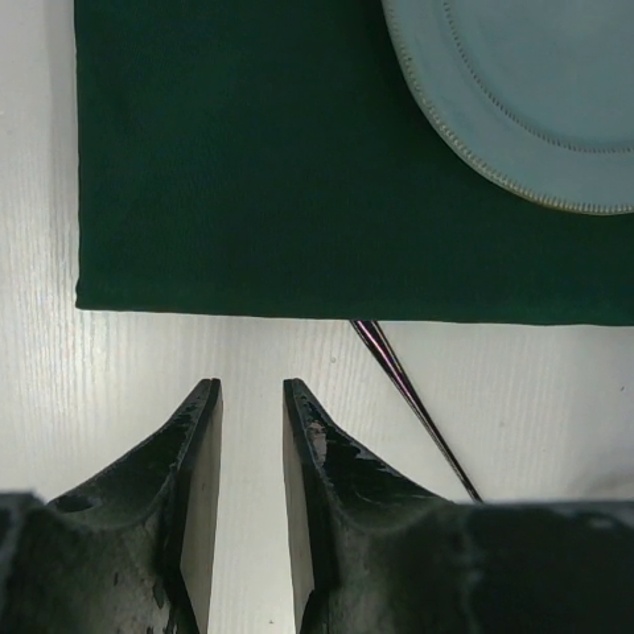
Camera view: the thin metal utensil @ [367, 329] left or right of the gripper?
right

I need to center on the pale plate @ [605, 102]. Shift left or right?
right

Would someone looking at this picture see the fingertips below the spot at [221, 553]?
nope

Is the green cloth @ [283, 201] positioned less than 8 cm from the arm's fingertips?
nope

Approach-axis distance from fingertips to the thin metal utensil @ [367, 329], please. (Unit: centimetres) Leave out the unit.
9.4

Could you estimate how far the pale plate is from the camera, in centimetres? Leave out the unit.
25.6

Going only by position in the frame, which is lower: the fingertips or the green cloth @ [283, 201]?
the fingertips

